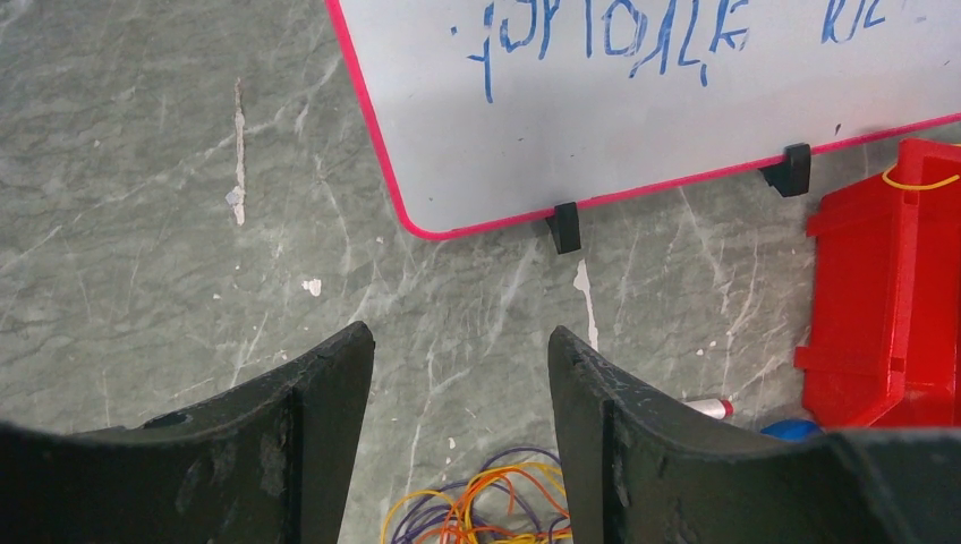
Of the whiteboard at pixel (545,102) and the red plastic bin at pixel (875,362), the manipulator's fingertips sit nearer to the whiteboard.
